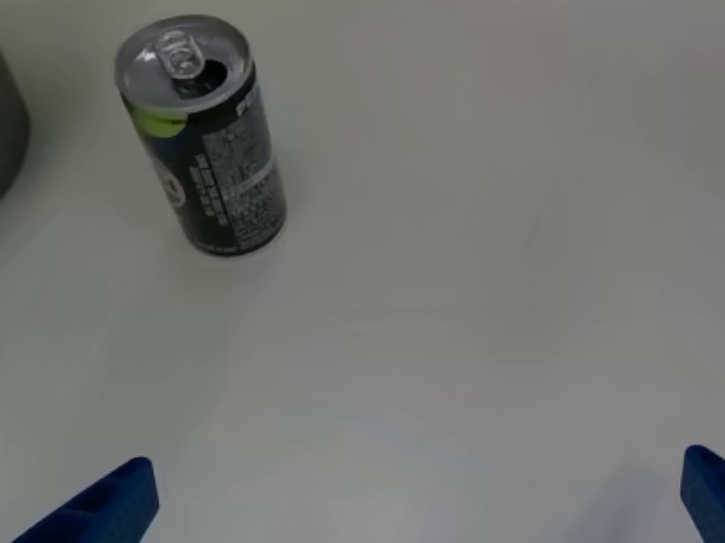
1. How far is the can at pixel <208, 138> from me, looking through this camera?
26.8 cm.
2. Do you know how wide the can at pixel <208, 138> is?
4.9 cm.
